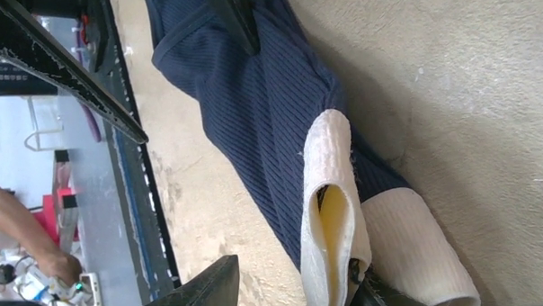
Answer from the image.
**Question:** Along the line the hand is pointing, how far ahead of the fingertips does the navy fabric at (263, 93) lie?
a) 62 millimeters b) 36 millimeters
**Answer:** a

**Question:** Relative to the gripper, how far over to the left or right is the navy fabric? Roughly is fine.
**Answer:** left 9 millimeters

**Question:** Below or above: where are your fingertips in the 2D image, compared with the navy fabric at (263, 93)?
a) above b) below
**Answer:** b

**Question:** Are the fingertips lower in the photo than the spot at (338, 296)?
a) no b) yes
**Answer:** a

